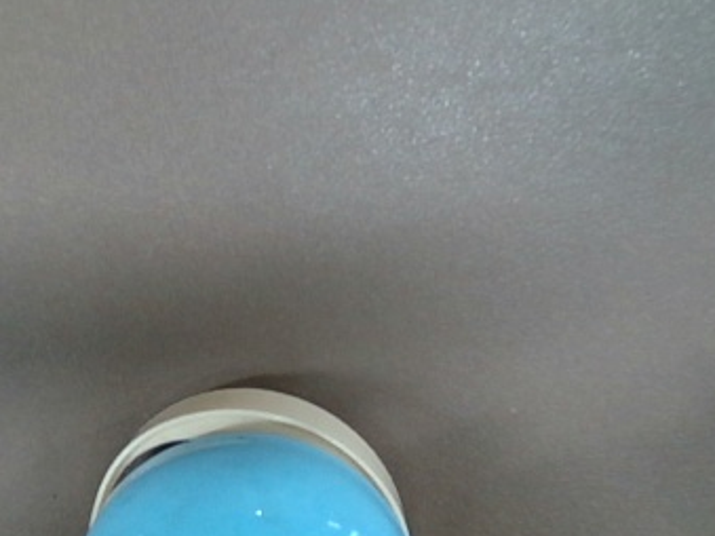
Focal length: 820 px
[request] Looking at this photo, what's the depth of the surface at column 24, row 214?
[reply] 0.15 m.
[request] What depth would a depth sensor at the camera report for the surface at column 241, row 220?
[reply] 0.15 m.
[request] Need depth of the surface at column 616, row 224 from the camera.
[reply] 0.16 m.
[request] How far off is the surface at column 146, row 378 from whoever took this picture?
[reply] 0.16 m.
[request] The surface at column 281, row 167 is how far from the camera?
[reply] 0.15 m.
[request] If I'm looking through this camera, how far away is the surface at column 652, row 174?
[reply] 0.16 m.
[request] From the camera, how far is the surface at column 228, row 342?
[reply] 0.16 m.
